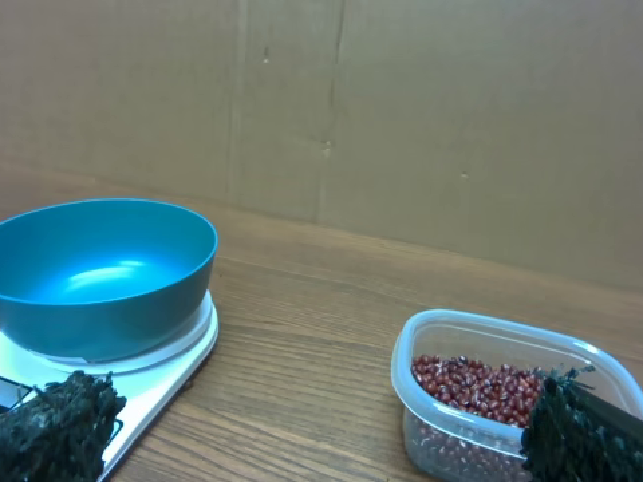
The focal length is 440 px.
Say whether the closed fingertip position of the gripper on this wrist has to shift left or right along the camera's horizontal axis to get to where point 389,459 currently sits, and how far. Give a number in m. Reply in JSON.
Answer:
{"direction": "right", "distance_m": 0.046}

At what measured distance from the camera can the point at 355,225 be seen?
2.104 feet

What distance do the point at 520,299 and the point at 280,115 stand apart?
39.6cm

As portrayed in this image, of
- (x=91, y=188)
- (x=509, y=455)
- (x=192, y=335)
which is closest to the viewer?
(x=509, y=455)

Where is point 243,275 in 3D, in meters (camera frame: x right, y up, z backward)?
(-0.089, -0.039, -0.498)

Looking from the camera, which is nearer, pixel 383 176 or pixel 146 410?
pixel 146 410

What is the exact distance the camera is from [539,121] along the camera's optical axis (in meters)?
0.525

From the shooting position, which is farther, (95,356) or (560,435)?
(95,356)

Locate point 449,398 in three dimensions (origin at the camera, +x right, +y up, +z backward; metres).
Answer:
(0.086, -0.106, -0.291)

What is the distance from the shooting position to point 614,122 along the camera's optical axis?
504 millimetres

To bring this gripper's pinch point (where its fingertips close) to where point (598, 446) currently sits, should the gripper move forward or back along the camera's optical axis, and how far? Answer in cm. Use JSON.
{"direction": "back", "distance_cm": 2.1}

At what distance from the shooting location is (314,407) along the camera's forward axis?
1.092 ft

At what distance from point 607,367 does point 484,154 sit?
0.325m

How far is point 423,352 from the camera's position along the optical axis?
0.335 metres

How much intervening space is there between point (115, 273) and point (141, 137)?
0.363 metres

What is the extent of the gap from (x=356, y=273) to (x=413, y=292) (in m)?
0.071

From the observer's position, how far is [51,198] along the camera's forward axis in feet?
2.092

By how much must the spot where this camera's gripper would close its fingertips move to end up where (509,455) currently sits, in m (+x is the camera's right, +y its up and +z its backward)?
(0.104, -0.085, -0.144)

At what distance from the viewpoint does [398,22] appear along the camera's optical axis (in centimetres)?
52.8

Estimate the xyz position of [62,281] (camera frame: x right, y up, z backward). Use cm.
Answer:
(-22.0, -3.5, -36.9)

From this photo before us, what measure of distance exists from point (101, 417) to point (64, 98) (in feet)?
2.475

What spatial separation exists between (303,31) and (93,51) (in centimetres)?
33.2

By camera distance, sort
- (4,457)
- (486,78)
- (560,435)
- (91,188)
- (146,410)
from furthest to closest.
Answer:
(91,188)
(486,78)
(146,410)
(560,435)
(4,457)

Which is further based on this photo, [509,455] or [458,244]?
[458,244]

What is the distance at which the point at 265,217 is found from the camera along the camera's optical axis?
0.654 meters

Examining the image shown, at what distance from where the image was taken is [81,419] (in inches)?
3.25

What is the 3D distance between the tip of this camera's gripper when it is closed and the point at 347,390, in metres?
0.273
